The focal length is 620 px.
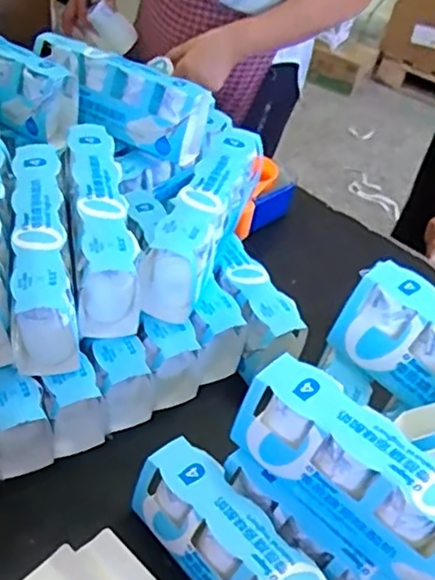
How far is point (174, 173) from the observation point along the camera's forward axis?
3.118ft

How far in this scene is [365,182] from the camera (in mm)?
2517

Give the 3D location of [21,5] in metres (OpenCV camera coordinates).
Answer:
(-0.378, -0.538, 1.221)

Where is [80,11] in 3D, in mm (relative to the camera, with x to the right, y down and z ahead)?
(-267, -526, 1237)

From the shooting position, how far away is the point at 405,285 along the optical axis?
66.0 centimetres

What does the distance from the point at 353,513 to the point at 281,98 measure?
0.94 metres

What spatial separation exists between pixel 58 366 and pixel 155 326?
0.408 feet

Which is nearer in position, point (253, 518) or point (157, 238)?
point (253, 518)

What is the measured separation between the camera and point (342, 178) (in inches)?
99.90

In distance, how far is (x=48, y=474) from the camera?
2.101 ft

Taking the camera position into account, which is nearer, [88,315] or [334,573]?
[334,573]

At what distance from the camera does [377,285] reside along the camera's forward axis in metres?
0.65

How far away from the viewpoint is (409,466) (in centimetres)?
50.3

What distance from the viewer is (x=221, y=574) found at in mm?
541

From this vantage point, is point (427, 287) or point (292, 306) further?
point (292, 306)

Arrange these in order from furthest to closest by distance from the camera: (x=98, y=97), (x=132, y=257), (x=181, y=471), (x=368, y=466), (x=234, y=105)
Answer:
(x=234, y=105) > (x=98, y=97) > (x=132, y=257) > (x=181, y=471) > (x=368, y=466)

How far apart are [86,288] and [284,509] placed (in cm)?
29.7

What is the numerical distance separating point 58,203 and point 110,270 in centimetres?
10.2

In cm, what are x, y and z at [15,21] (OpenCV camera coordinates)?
(-40.5, -52.9, 126.7)

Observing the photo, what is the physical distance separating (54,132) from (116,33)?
0.38m

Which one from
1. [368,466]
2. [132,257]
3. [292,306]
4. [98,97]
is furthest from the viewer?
[98,97]

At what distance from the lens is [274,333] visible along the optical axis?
28.31 inches

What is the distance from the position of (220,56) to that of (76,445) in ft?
2.38
